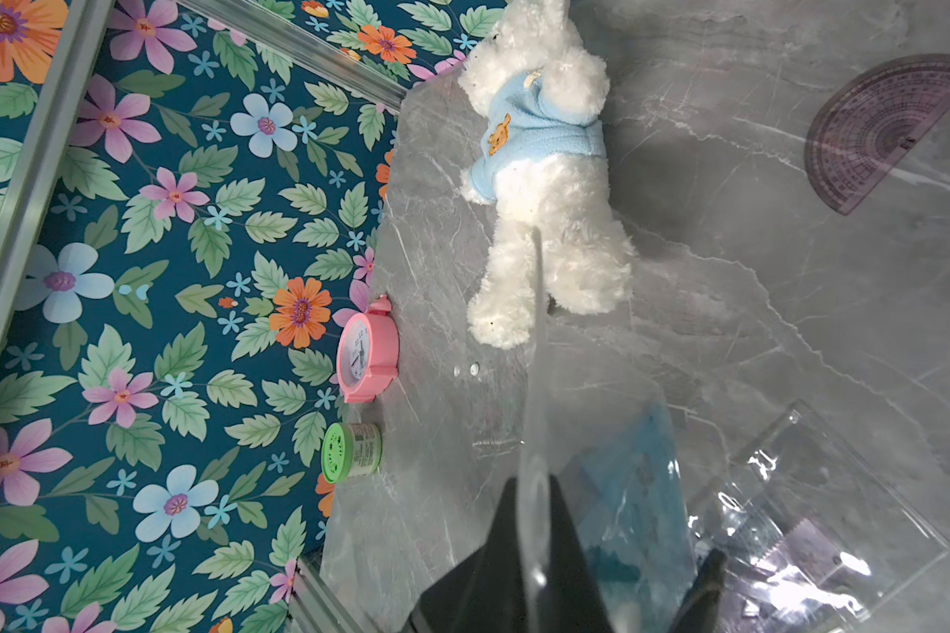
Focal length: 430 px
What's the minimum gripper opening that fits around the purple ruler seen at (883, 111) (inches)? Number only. 2.1
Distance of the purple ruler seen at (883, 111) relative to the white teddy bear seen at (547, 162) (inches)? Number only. 8.5
